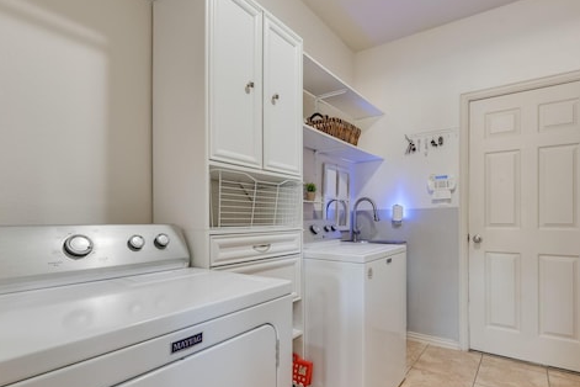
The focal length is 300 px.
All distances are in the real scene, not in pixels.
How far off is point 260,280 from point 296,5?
2.16m

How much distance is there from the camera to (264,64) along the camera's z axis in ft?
5.08

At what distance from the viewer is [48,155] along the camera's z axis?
1.25 m

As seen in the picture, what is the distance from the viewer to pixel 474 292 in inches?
88.1

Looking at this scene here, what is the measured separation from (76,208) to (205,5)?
0.96 meters

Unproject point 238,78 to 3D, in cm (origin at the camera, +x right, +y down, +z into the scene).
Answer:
(-21, -51, 142)

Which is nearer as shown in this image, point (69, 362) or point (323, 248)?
point (69, 362)

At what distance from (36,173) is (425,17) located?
275cm

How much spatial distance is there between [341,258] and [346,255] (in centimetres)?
3

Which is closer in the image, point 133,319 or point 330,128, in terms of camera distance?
point 133,319

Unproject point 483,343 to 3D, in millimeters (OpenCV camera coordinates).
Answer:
(1550, 1194, 2178)

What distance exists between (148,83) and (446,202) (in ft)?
7.29

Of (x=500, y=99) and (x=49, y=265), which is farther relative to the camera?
(x=500, y=99)

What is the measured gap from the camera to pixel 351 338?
150cm

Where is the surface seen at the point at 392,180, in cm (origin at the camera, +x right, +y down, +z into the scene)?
(96, -11, 268)

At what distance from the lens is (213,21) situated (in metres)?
1.34

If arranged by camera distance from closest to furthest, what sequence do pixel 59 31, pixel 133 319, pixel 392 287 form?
pixel 133 319
pixel 59 31
pixel 392 287

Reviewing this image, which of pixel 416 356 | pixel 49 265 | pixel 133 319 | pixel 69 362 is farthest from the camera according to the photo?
pixel 416 356

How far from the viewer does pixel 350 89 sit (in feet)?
7.38

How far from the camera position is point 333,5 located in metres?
2.42

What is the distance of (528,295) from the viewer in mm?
2023

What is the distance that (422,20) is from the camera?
2.48 metres

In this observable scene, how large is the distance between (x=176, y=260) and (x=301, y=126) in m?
0.96
